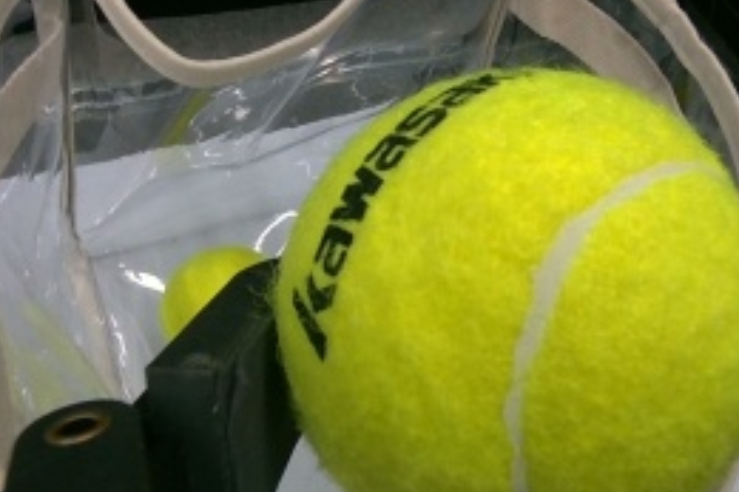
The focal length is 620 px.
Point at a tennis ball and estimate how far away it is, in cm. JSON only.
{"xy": [197, 280], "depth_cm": 29.8}
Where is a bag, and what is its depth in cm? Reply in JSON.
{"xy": [69, 180], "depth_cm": 29.8}
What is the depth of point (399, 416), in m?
0.065
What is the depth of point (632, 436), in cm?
6.2
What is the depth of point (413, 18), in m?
0.282
